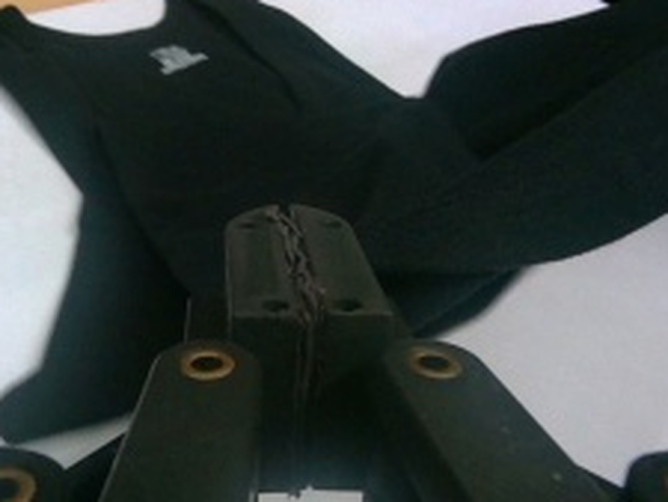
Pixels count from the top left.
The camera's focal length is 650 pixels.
Prompt: Can you tell how much farther the camera is from pixel [316, 99] than from pixel [399, 455] in centimeters? Answer in a sentence.
Response: Depth difference is 31.1 cm.

Prompt: Depth of the point located at [179, 57] from the viewer in centimeters? Tell me briefly.
Response: 38.2 cm, roughly.

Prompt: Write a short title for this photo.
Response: Gripper Over a Dark Garment

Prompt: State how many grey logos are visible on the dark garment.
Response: One.

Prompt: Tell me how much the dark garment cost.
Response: Can't tell from the photo.

Prompt: Camera-to-pixel [78, 286] range in centimeters? Tell me briefly.
Response: About 24.6 cm.

